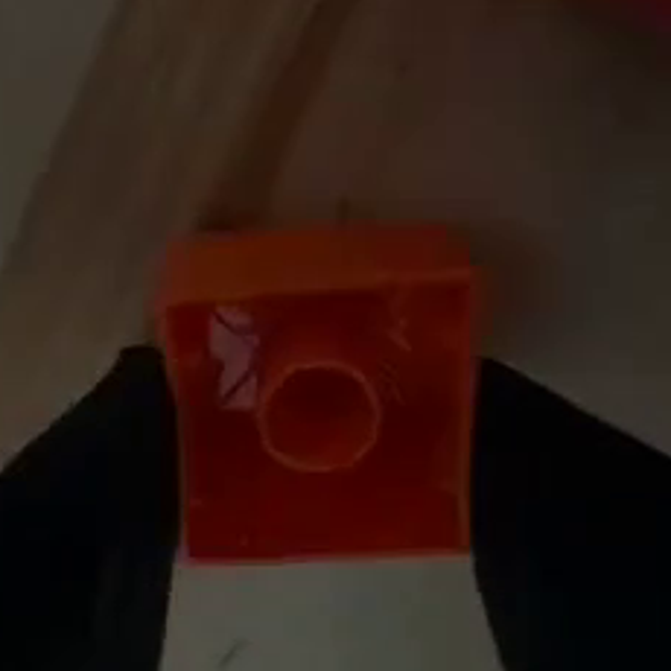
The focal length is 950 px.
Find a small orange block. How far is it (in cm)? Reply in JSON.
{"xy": [316, 392], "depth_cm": 9.8}
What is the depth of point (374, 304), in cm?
9.6
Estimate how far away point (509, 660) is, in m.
0.090
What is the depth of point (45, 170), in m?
0.112
